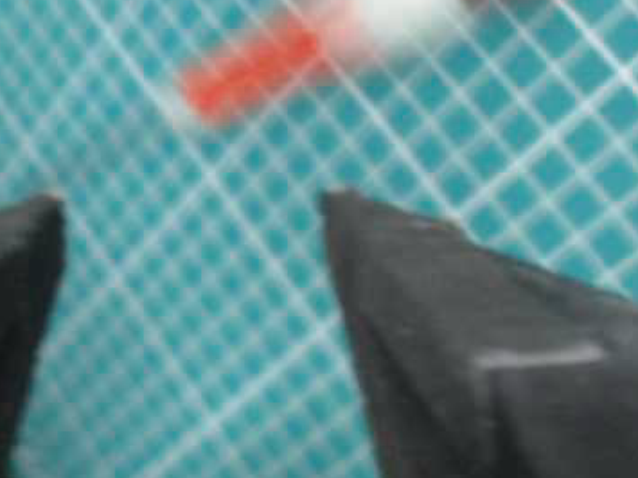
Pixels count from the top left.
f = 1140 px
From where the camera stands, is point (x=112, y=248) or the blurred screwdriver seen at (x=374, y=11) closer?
blurred screwdriver seen at (x=374, y=11)
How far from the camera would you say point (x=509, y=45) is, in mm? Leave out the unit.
245
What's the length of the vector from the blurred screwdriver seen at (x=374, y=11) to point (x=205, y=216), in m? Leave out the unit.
0.08
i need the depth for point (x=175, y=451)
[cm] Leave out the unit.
33
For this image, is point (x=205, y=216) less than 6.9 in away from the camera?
no
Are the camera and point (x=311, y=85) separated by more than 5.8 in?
yes
